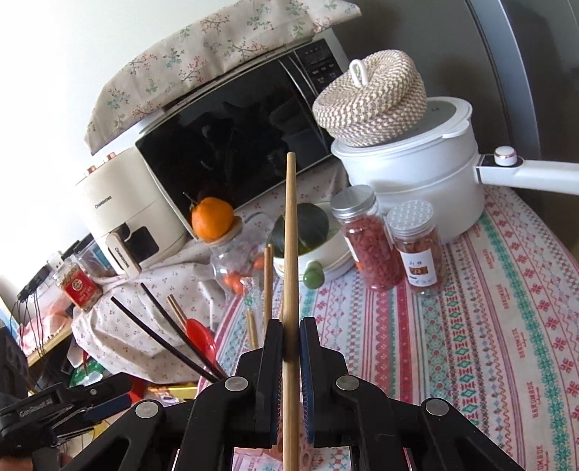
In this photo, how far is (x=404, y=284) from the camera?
391 mm

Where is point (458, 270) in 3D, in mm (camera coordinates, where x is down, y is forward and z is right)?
(47, 355, 241)

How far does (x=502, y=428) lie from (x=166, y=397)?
84.1cm

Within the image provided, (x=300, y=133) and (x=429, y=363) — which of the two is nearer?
(x=429, y=363)

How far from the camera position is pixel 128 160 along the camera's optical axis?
1.958 ft

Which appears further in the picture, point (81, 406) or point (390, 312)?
point (390, 312)

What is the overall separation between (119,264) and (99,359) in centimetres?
30.9

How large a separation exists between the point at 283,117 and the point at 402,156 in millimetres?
314

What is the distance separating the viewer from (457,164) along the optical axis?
1.091 ft

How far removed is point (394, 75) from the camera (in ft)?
0.991

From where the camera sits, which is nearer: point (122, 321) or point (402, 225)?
point (402, 225)

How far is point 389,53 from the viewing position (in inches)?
13.49

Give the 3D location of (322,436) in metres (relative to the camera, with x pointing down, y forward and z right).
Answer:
(0.053, 0.062, 0.009)

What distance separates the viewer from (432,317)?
0.321 meters

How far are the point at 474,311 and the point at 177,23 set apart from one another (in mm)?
1056

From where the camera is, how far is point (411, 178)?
0.347 meters

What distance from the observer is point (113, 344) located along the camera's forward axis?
0.632 meters

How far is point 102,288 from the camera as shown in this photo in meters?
0.688

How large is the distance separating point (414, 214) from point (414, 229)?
0.078ft

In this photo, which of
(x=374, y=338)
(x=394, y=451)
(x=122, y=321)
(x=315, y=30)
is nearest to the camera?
(x=394, y=451)

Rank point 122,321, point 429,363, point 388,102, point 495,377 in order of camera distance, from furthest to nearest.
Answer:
point 122,321
point 388,102
point 429,363
point 495,377

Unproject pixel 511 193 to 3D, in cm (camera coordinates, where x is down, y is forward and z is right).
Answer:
(-8.1, 40.0, 40.1)

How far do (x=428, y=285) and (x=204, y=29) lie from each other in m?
0.584
